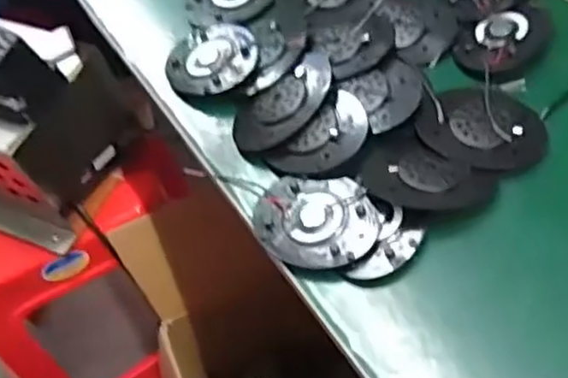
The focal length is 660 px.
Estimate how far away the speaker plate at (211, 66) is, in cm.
50.8
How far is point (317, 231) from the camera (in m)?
0.419
